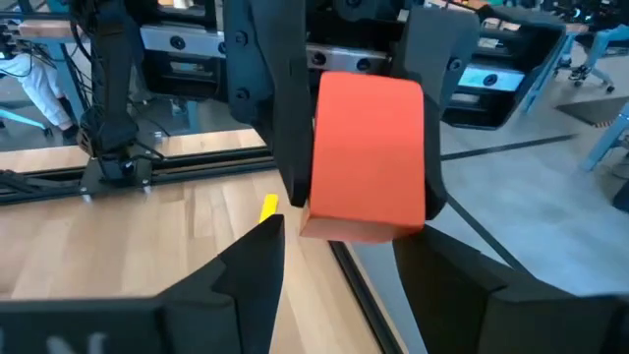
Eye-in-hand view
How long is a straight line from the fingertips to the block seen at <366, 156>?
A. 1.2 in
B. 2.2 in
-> A. 1.2 in
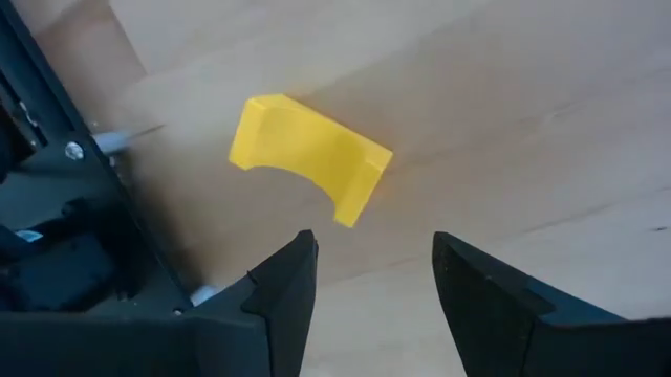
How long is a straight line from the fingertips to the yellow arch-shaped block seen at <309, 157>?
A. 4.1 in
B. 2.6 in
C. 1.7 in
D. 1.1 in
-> B. 2.6 in
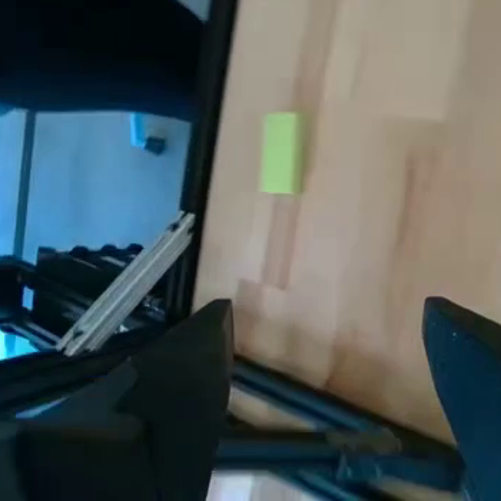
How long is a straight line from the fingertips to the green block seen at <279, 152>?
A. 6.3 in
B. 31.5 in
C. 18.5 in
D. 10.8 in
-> D. 10.8 in
